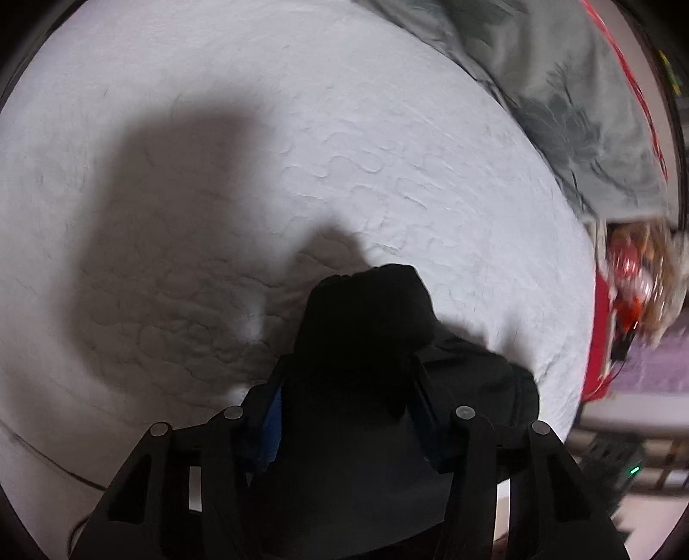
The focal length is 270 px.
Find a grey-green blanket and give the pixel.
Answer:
(581,108)

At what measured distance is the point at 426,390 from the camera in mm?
93

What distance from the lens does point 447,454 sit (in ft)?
0.218

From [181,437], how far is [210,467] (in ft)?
0.077

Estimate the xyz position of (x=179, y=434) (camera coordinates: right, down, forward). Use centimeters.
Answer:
(-5.5, 4.8, 6.7)

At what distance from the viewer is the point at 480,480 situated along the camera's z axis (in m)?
0.047

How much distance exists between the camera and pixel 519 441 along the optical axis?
0.062m

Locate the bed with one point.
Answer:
(301, 151)

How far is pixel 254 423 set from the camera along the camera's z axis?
7.3 centimetres

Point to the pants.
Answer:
[367,327]

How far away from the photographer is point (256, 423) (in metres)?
0.073

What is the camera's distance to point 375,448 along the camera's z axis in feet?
0.315

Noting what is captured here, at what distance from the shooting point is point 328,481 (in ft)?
0.288

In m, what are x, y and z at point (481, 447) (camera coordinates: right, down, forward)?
(0.039, 0.044, 0.058)

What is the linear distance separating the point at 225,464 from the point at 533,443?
0.291ft
